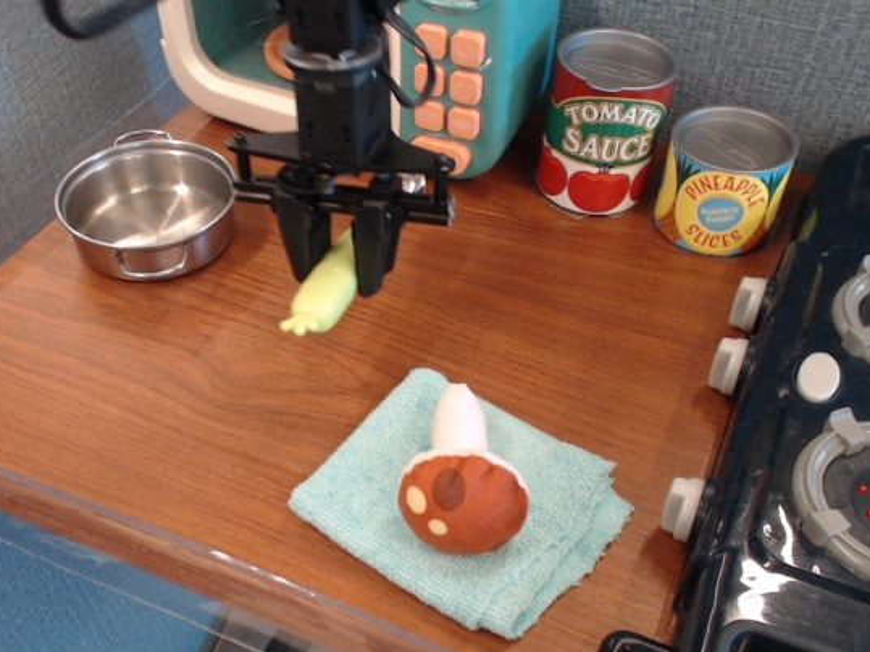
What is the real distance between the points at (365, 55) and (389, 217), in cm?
6.8
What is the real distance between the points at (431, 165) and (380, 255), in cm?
4.8
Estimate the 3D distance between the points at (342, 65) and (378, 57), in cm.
1.9
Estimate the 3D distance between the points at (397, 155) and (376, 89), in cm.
2.9
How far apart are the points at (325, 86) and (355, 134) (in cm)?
2.3
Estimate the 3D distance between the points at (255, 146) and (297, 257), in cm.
5.3
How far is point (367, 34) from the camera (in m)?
0.391
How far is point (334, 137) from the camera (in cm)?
40.7
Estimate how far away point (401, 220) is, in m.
0.436
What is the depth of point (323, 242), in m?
0.462
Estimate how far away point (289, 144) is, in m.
0.427
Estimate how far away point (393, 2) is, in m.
0.390
